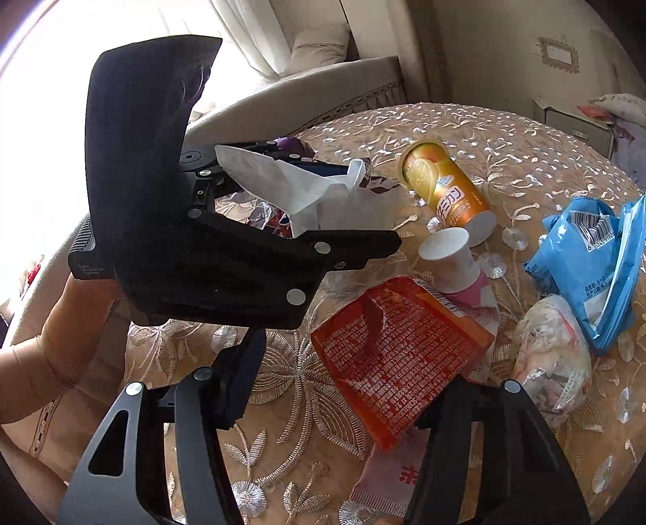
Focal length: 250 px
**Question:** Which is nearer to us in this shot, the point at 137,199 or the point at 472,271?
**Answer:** That's the point at 137,199.

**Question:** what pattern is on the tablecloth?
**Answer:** embroidered floral and leaf pattern

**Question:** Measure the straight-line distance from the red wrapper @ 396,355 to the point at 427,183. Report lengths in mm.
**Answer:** Approximately 141 mm.

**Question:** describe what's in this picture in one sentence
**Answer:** Black grippers are working over a cloth-covered table littered with wrappers, a can, a white paper cup and crumpled tissue, with a pale armchair or sofa behind it.

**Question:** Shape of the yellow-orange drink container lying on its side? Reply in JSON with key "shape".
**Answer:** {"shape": "cylinder"}

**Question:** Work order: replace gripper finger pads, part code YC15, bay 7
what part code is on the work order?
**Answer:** YC15

